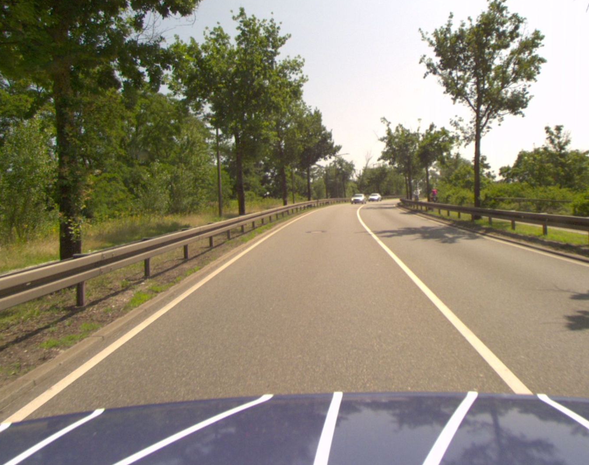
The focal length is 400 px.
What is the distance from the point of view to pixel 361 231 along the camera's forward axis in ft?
53.8

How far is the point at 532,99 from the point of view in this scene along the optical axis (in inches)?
587

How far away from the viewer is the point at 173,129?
37619 mm

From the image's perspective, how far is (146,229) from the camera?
1724cm

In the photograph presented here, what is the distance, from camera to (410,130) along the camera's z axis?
37694 millimetres

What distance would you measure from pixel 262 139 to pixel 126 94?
11.2 metres

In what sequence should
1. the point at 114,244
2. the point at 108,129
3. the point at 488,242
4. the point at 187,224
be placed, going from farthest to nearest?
the point at 108,129, the point at 187,224, the point at 114,244, the point at 488,242

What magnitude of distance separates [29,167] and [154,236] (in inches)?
192

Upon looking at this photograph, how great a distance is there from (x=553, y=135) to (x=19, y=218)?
25.8 meters

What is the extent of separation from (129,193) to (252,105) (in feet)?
53.9

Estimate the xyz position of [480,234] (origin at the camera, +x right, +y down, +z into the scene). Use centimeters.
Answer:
(661, 9, 1344)

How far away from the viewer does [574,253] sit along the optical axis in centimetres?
827

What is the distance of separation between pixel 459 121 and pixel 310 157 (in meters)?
24.5

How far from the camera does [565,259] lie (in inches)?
323

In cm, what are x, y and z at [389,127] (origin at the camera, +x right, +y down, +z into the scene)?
(1034, -1117, 4060)

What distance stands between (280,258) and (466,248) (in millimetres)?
5136

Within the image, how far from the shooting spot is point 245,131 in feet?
52.1

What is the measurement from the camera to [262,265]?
31.6ft

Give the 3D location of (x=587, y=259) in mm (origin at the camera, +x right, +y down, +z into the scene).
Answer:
(6126, 584, 7715)

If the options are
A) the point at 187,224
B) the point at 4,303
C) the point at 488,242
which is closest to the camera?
the point at 4,303

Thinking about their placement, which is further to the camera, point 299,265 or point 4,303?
point 299,265

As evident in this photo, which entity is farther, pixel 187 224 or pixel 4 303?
pixel 187 224
